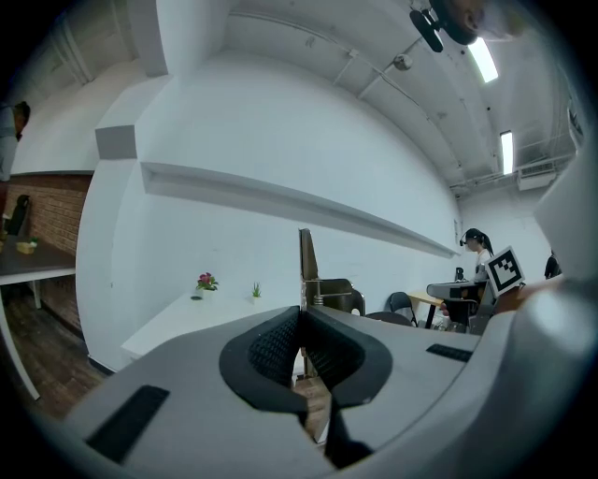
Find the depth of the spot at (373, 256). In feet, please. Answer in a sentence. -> Relative to the camera, the spot at (373, 256) sits at a depth of 4.4 feet.
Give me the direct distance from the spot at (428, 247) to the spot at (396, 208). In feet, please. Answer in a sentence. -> The direct distance between the spot at (428, 247) and the spot at (396, 208) works out to 4.5 feet.
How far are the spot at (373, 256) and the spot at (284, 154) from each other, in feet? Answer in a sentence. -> From the spot at (373, 256) to the spot at (284, 154) it is 4.1 feet.
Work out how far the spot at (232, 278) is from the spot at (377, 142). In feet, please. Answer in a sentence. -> A string stretched from the spot at (232, 278) to the spot at (377, 142) would measure 6.4 feet.
